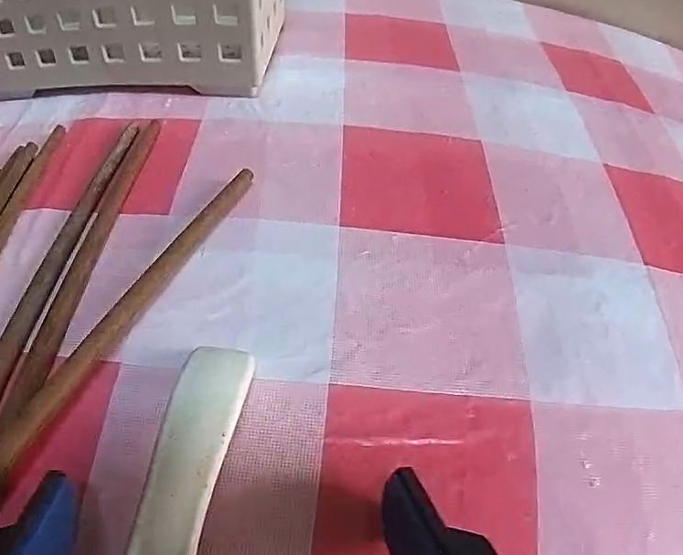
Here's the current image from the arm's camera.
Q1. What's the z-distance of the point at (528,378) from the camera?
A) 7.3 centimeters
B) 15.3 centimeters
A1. B)

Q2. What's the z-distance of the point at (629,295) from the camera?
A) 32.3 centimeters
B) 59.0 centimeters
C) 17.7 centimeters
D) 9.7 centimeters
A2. C)

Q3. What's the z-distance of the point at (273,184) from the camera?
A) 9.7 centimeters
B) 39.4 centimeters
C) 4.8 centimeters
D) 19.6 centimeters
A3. D)

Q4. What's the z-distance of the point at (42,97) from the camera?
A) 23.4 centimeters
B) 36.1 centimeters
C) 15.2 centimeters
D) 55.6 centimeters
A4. A)

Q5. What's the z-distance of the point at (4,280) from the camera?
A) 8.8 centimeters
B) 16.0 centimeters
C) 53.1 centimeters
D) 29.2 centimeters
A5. B)

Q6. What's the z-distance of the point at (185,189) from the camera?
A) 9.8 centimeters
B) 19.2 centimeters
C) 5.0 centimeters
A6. B)

